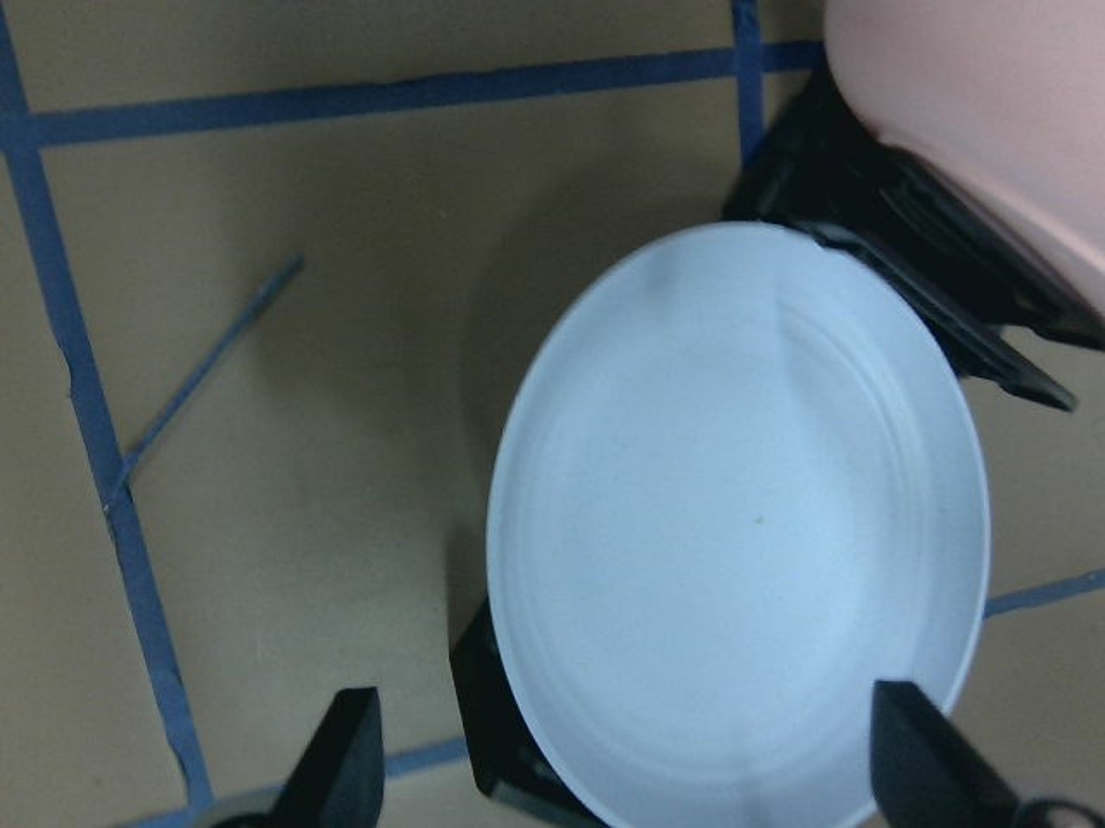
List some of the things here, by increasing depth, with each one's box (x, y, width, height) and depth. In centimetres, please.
- pink bowl: [825, 0, 280, 321], 20.0 cm
- white oval plate: [489, 223, 500, 605], 26.1 cm

